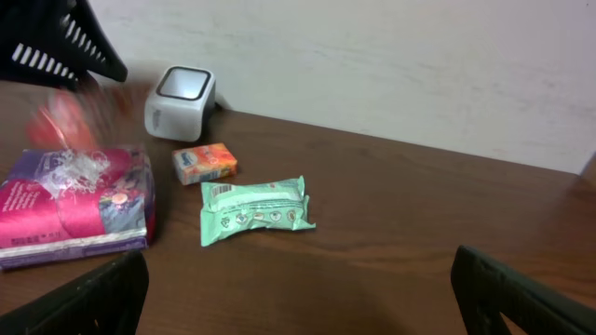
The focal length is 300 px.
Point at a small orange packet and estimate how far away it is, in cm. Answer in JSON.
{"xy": [206, 163], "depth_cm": 39.0}
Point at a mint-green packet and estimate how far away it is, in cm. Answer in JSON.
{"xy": [267, 205], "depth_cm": 32.8}
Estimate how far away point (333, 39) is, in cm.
53.2
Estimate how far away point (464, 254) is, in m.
0.089
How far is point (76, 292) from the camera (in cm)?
6.7
